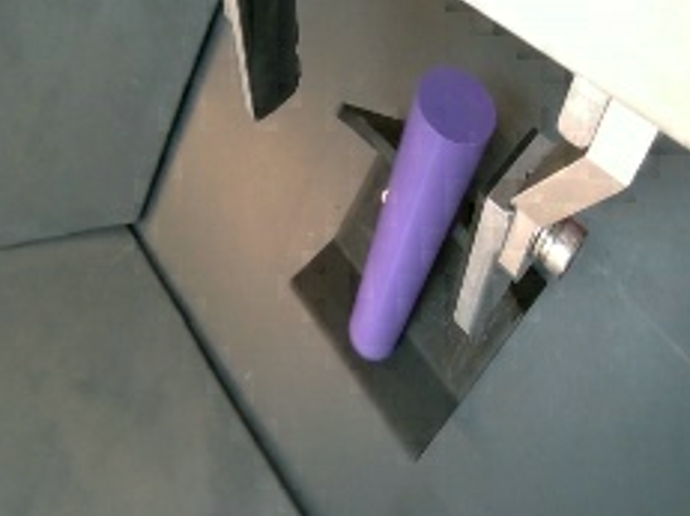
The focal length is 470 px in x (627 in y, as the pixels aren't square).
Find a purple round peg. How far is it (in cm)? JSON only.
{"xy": [452, 120], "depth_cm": 17.6}
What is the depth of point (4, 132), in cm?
39.8
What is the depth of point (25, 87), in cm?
38.4
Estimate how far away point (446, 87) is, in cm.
18.3
